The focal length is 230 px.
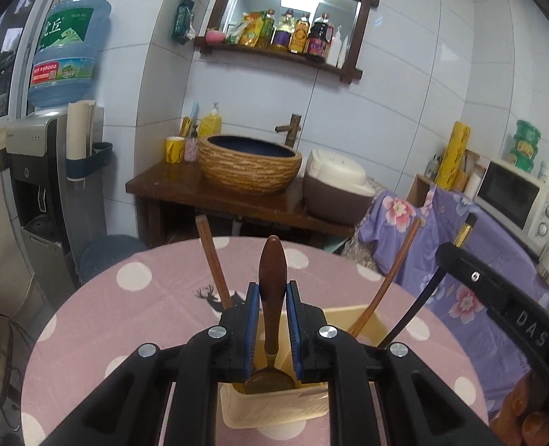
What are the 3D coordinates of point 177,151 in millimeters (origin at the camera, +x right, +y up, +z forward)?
(-414, 308, 887)

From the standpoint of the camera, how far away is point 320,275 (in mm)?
473

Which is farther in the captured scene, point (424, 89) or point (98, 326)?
point (424, 89)

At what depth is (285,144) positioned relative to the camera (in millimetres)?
982

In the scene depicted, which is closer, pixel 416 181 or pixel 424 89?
pixel 424 89

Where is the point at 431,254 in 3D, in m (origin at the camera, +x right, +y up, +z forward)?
(0.640, -0.124, 0.776)

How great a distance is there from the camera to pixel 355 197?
644mm

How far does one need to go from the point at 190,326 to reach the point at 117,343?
0.116 meters

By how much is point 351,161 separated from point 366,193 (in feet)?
0.484

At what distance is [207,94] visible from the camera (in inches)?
36.52

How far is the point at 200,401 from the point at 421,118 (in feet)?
4.408

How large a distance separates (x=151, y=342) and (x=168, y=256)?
0.195 metres

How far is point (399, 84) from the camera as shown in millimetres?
872

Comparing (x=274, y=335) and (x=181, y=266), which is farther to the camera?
(x=181, y=266)

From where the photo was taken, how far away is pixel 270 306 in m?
0.115

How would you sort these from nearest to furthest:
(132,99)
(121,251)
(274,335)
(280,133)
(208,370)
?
1. (208,370)
2. (274,335)
3. (132,99)
4. (121,251)
5. (280,133)

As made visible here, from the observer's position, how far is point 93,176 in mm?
631

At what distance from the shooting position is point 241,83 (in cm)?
90.9

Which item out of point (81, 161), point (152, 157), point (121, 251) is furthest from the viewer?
point (152, 157)

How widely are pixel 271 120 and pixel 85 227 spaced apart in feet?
3.004

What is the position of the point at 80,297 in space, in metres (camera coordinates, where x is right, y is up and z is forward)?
(-0.317, -0.119, 0.261)

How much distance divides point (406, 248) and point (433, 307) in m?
0.786

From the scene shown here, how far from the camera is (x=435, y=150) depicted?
1.019 metres
